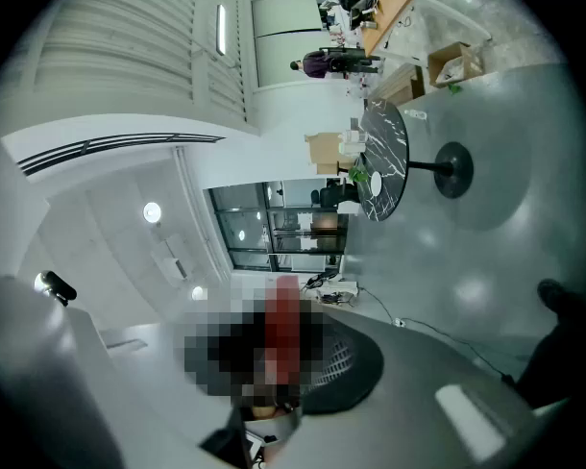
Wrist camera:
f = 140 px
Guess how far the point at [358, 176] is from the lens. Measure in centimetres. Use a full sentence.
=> Relative to the camera, the point at [358, 176] sits at a depth of 106.7 centimetres.
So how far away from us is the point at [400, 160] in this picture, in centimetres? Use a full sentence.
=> From the lens, the point at [400, 160] is about 57.1 centimetres away.
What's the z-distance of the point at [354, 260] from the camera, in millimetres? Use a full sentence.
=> From where the picture was taken, the point at [354, 260] is about 3826 millimetres away.
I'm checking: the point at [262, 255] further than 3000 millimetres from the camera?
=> Yes
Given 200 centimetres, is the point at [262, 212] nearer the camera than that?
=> No
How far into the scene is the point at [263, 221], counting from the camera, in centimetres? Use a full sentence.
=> In camera coordinates, the point at [263, 221] has a depth of 478.7 centimetres.
